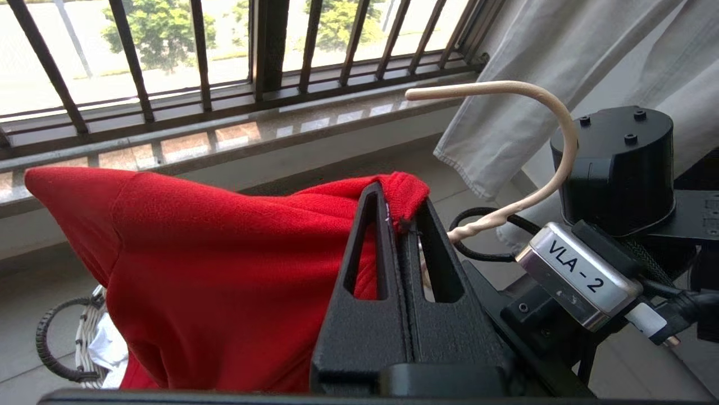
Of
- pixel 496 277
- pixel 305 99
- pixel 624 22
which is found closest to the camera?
pixel 624 22

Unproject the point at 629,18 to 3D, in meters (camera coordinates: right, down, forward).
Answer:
(0.420, -0.296, 0.563)

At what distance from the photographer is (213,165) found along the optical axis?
934 millimetres

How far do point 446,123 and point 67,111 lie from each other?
117.1cm

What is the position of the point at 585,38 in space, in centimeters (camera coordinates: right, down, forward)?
(37.8, -28.5, 60.6)

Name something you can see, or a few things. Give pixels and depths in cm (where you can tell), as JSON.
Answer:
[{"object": "hanger", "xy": [570, 143]}, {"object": "garment", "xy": [225, 270]}, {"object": "pale cloth", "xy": [533, 57], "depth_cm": 67.0}]

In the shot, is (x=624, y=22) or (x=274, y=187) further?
(x=274, y=187)

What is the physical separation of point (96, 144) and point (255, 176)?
392mm

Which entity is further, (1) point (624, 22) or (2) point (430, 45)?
(2) point (430, 45)

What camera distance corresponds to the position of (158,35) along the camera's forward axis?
75.1 cm

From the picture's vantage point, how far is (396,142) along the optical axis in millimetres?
1351

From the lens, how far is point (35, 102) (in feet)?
2.454

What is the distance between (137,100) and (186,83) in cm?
11.8

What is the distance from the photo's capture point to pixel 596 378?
47.81 inches

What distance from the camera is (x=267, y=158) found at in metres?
1.033

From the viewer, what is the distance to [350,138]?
1.177 meters

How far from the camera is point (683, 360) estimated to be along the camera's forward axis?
4.395 ft

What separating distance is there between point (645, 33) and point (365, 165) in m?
0.923
